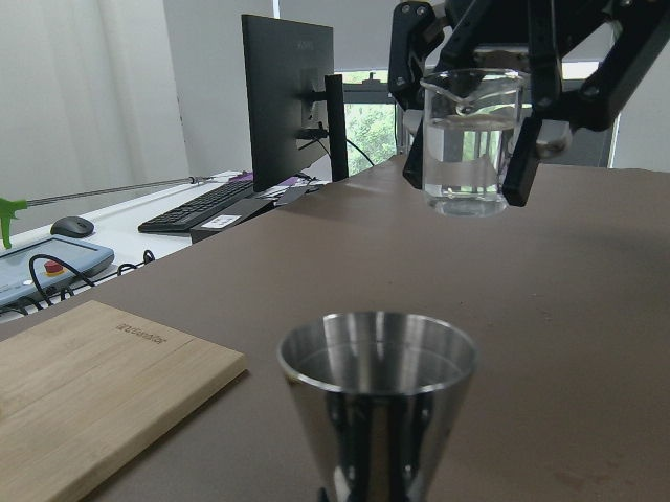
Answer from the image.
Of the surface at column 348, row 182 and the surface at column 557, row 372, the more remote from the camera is the surface at column 348, row 182.
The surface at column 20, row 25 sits 2.25m from the camera.
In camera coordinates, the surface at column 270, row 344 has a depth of 0.50m.
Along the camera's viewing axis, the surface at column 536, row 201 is 0.91m out.
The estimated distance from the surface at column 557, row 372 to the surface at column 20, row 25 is 2.72m.
